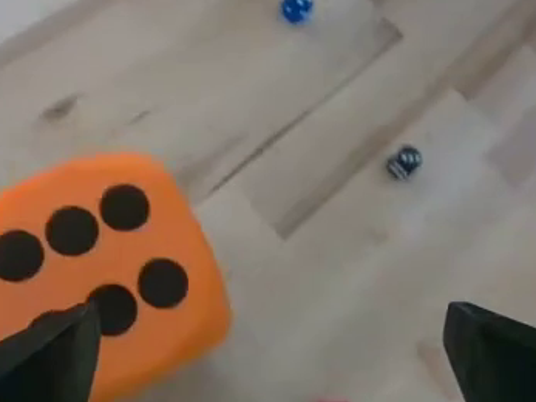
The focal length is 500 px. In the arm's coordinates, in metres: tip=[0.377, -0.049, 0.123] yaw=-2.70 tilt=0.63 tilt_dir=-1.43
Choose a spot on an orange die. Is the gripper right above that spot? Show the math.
Orange die: at (87, 235)
Spot straight below the gripper: (219, 335)
Error right in the picture ≈ -0.046 m
Error up in the picture ≈ 0.032 m
Picture right, in the arm's axes = (cos(yaw), sin(yaw)) = (cos(-2.70), sin(-2.70)) = (-0.904, -0.427)
Picture up, in the arm's axes = (-sin(yaw), cos(yaw)) = (0.427, -0.904)
Move = error right × picture right + error up × picture up = -0.046 × (-0.904, -0.427) + 0.032 × (0.427, -0.904) = (0.055, -0.009) m
Goal = tip + move = (0.377, -0.049) + (0.055, -0.009) = (0.432, -0.058) m
Length of the move = √(0.055² + (-0.009)²) = 0.056 m
Lined up (within 0.02 m)? 0.056 ≥ 0.02, so no
